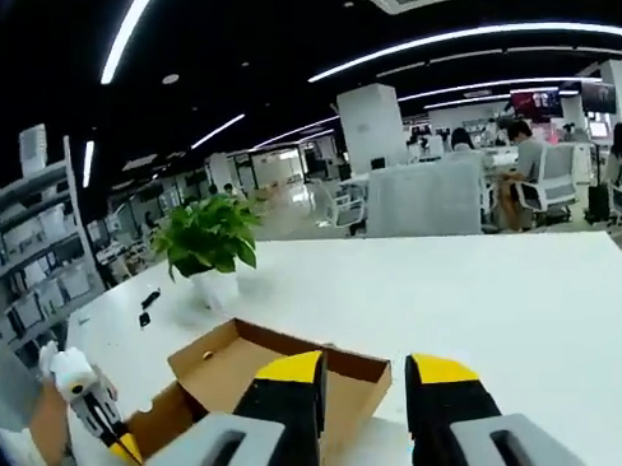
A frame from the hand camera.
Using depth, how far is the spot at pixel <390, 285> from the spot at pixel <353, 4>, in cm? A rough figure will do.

The distance is about 272 cm.

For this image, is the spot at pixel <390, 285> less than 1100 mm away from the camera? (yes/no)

Yes.

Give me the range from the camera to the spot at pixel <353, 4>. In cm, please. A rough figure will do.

Looks like 192 cm.

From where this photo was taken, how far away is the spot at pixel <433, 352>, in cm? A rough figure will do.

About 39 cm from the camera.

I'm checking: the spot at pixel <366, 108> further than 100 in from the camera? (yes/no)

Yes.

